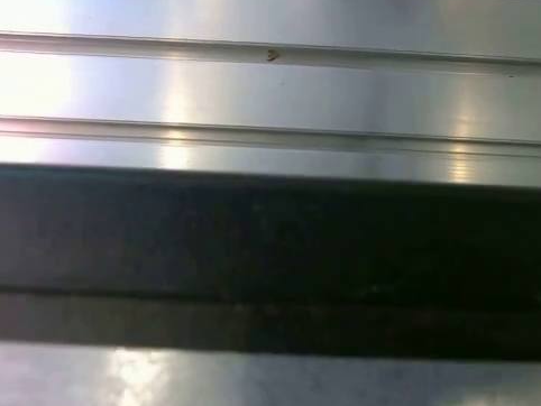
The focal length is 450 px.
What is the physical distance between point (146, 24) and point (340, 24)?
9.2 centimetres

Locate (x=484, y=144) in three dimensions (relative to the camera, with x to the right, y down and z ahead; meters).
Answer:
(0.100, -0.027, 0.200)

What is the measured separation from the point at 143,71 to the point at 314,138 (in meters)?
0.087

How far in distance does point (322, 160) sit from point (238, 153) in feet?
0.127

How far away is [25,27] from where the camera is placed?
21.4cm

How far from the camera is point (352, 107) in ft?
0.676

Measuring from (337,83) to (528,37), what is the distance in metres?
0.094

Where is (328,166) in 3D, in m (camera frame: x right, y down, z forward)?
(0.027, -0.017, 0.202)

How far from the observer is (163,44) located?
0.211 m

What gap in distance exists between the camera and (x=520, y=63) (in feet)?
0.659

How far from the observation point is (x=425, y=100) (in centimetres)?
20.4

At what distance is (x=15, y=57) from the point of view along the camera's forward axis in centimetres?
21.4

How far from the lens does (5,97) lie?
0.213 meters

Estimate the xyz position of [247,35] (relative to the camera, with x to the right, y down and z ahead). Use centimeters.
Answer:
(-1.1, -7.9, 20.8)

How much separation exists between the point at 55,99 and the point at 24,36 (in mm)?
34

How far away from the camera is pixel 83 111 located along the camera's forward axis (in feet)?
0.694

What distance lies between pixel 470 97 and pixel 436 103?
0.66 inches

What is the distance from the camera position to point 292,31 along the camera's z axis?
0.207m
